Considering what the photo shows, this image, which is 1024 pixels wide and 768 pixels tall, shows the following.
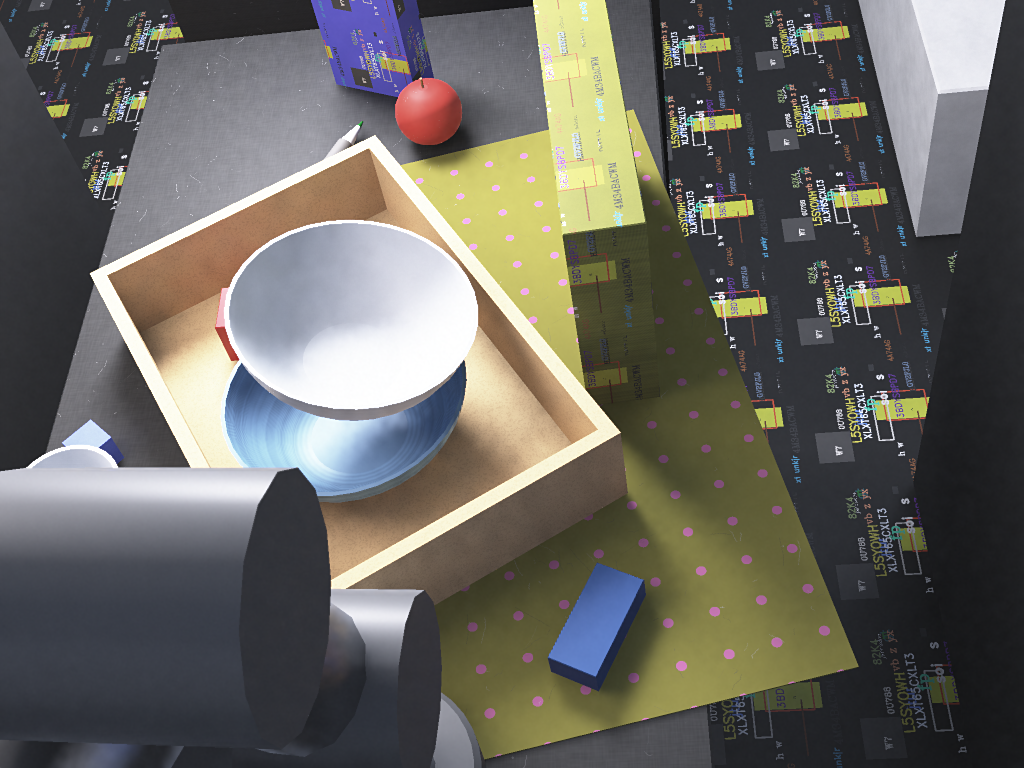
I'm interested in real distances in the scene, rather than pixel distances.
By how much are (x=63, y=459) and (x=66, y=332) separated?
1.799ft

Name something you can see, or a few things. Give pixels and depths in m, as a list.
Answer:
- box [598, 201]: 0.857 m

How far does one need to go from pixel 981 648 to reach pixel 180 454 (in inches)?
42.07

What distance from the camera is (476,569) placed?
2.950 feet

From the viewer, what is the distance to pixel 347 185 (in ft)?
3.631

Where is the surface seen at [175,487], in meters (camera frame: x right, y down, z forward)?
(-0.121, 0.037, 0.467)

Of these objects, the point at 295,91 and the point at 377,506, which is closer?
the point at 377,506

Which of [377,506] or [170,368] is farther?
[170,368]

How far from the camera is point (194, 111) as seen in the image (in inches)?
50.27

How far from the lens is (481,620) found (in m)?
0.890

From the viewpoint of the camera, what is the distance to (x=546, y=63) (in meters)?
0.951

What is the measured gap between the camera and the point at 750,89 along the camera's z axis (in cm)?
259.0

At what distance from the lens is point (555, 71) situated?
0.945 metres

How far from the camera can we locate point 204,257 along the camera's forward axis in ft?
3.540

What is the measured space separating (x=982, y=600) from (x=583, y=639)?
3.015 feet

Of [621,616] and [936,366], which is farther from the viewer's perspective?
[936,366]

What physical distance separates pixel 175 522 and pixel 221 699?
0.062 m

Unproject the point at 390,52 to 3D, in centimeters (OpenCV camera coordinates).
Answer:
(-11.2, -30.6, 120.3)
